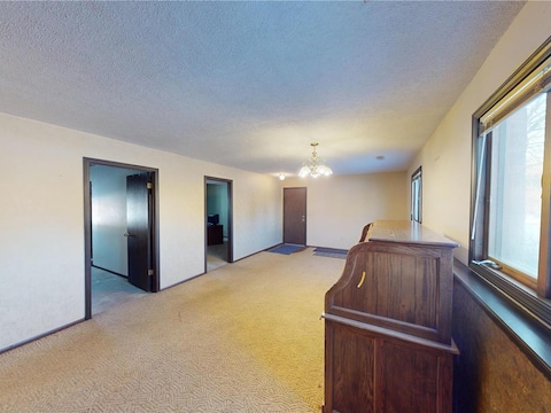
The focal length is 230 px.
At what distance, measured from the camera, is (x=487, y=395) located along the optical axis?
111 cm

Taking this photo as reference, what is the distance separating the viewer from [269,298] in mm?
3415

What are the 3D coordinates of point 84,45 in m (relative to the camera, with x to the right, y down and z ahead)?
(-1.02, -0.86, 1.26)

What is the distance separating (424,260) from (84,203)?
345cm

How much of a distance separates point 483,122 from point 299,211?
19.6ft

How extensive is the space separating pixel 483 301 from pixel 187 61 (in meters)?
2.03

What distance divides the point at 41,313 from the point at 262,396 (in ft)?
8.17

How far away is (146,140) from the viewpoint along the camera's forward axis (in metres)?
3.11

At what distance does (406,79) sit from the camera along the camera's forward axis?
1562mm

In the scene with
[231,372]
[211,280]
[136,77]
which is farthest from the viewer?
[211,280]

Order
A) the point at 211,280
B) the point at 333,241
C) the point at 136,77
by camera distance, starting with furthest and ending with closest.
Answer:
the point at 333,241, the point at 211,280, the point at 136,77

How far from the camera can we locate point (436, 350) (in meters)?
1.18

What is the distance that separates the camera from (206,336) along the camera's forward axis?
245 centimetres

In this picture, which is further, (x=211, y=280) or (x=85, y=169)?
(x=211, y=280)

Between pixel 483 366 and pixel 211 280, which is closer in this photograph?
pixel 483 366

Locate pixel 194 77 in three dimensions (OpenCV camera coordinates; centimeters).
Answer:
(-54, -87, 156)

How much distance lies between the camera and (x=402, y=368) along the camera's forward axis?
127 centimetres

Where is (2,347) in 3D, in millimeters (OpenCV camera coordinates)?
(-2555, 1319, 2226)

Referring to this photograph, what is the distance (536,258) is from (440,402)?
876 mm

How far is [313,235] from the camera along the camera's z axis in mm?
7028

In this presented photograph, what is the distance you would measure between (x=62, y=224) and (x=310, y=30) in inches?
124

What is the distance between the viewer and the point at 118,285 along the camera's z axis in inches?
159

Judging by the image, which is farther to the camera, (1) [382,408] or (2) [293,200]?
(2) [293,200]
